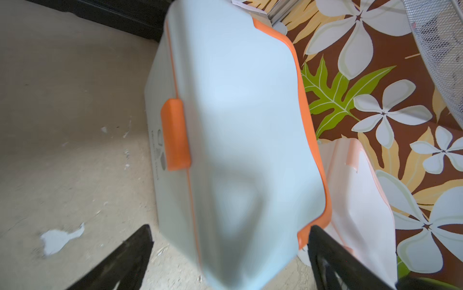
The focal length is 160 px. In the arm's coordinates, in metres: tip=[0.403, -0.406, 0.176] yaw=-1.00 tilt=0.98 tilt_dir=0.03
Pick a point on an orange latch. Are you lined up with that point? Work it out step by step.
Orange latch: at (172, 116)
Going straight down, the gripper lands at: (222, 233)
Error right in the picture ~ -0.036 m
Error up in the picture ~ 0.068 m
Picture right, in the arm's axes = (cos(yaw), sin(yaw)) = (cos(-1.00), sin(-1.00)) = (0.540, -0.841)
Picture up, in the arm's axes = (-sin(yaw), cos(yaw)) = (0.841, 0.540)
Move = error right * picture right + error up * picture up = -0.036 * (0.540, -0.841) + 0.068 * (0.841, 0.540) = (0.038, 0.067) m
New position = tip + move = (0.403, -0.406) + (0.038, 0.067) = (0.441, -0.339) m
Distance to move = sqrt(0.038**2 + 0.067**2) = 0.077 m
Lined up (within 0.02 m)? 0.077 >= 0.02, so no
